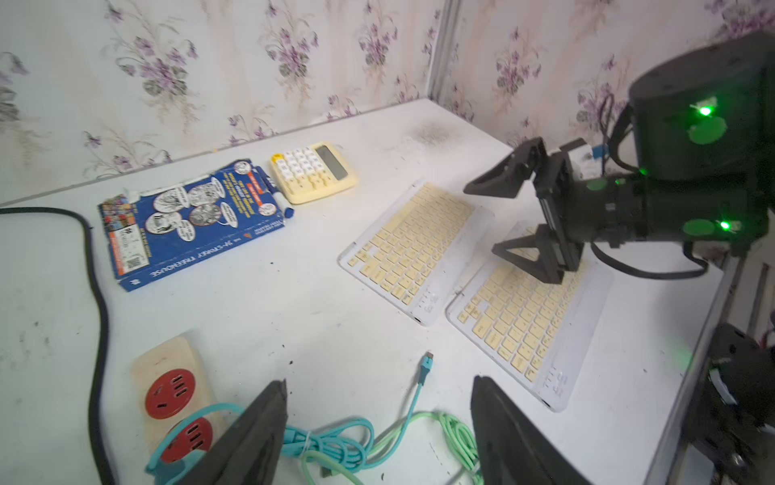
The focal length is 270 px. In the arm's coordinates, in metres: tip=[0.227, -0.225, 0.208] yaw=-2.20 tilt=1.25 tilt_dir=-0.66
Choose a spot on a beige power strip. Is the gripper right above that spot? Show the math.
Beige power strip: at (173, 391)
Going straight down, the gripper lands at: (362, 469)
Error right in the picture ≈ -0.164 m
Error up in the picture ≈ 0.045 m
Picture right, in the arm's axes = (cos(yaw), sin(yaw)) = (cos(-2.20), sin(-2.20)) = (-0.589, -0.808)
Picture up, in the arm's axes = (-sin(yaw), cos(yaw)) = (0.808, -0.589)
Move = error right · picture right + error up · picture up = -0.164 · (-0.589, -0.808) + 0.045 · (0.808, -0.589) = (0.133, 0.106) m
Target = tip + move = (0.227, -0.225) + (0.133, 0.106) = (0.360, -0.119) m
Length of the move = √(0.133² + 0.106²) = 0.170 m
Lined up (within 0.02 m)? 0.170 ≥ 0.02, so no
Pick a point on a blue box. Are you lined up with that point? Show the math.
Blue box: at (168, 228)
Going straight down, the gripper lands at: (362, 469)
Error right in the picture ≈ -0.259 m
Error up in the picture ≈ 0.222 m
Picture right, in the arm's axes = (cos(yaw), sin(yaw)) = (cos(-2.20), sin(-2.20)) = (-0.589, -0.808)
Picture up, in the arm's axes = (-sin(yaw), cos(yaw)) = (0.808, -0.589)
Move = error right · picture right + error up · picture up = -0.259 · (-0.589, -0.808) + 0.222 · (0.808, -0.589) = (0.332, 0.079) m
Target = tip + move = (0.227, -0.225) + (0.332, 0.079) = (0.559, -0.146) m
Length of the move = √(0.332² + 0.079²) = 0.341 m
Lined up (within 0.02 m)? 0.341 ≥ 0.02, so no
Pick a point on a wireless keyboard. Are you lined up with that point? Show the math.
Wireless keyboard: at (410, 256)
Going straight down, the gripper lands at: (362, 469)
Error right in the picture ≈ 0.057 m
Error up in the picture ≈ 0.223 m
Picture right, in the arm's axes = (cos(yaw), sin(yaw)) = (cos(-2.20), sin(-2.20)) = (-0.589, -0.808)
Picture up, in the arm's axes = (-sin(yaw), cos(yaw)) = (0.808, -0.589)
Move = error right · picture right + error up · picture up = 0.057 · (-0.589, -0.808) + 0.223 · (0.808, -0.589) = (0.147, -0.177) m
Target = tip + move = (0.227, -0.225) + (0.147, -0.177) = (0.374, -0.402) m
Length of the move = √(0.147² + (-0.177)²) = 0.230 m
Lined up (within 0.02 m)? 0.230 ≥ 0.02, so no
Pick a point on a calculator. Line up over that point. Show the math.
Calculator: at (313, 174)
Going straight down, the gripper lands at: (362, 469)
Error right in the picture ≈ -0.100 m
Error up in the picture ≈ 0.359 m
Picture right, in the arm's axes = (cos(yaw), sin(yaw)) = (cos(-2.20), sin(-2.20)) = (-0.589, -0.808)
Picture up, in the arm's axes = (-sin(yaw), cos(yaw)) = (0.808, -0.589)
Move = error right · picture right + error up · picture up = -0.100 · (-0.589, -0.808) + 0.359 · (0.808, -0.589) = (0.349, -0.131) m
Target = tip + move = (0.227, -0.225) + (0.349, -0.131) = (0.576, -0.356) m
Length of the move = √(0.349² + (-0.131)²) = 0.373 m
Lined up already (within 0.02 m)? 0.373 ≥ 0.02, so no
